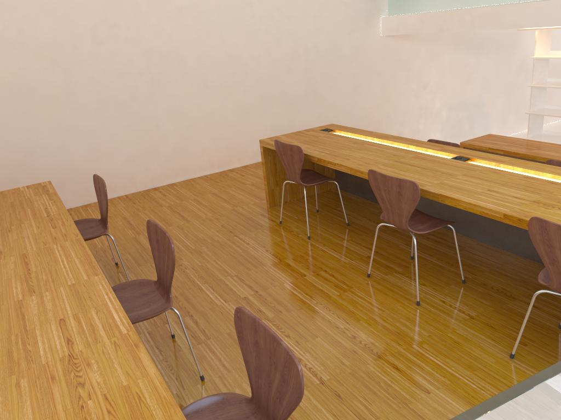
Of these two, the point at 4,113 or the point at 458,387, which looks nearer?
the point at 458,387

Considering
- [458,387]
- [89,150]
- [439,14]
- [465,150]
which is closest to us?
[458,387]

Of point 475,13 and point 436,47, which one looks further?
point 436,47

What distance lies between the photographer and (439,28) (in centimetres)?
540

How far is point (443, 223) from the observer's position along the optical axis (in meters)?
2.66

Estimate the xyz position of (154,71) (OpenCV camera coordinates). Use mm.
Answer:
(-1268, -1395, 4879)

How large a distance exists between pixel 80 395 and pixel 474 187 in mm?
2047

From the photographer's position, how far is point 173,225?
4103 mm

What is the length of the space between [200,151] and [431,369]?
3.81 meters

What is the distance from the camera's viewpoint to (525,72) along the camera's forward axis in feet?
25.7

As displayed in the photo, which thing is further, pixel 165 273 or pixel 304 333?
pixel 304 333

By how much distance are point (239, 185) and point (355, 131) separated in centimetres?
147

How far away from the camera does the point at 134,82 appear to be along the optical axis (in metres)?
4.81

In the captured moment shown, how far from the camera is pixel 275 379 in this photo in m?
1.36

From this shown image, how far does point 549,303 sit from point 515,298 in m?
0.16

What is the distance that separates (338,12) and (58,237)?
4552 mm

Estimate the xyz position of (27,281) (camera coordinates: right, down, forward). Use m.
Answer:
(-1.04, 0.29, 1.99)

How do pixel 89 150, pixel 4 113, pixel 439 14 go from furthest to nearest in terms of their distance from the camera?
1. pixel 439 14
2. pixel 89 150
3. pixel 4 113

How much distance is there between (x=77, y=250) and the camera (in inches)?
88.5

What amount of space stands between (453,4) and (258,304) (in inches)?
167

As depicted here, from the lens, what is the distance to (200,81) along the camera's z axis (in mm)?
5150

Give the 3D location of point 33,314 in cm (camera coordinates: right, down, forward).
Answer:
(-88, 37, 174)

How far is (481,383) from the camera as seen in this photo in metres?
2.04
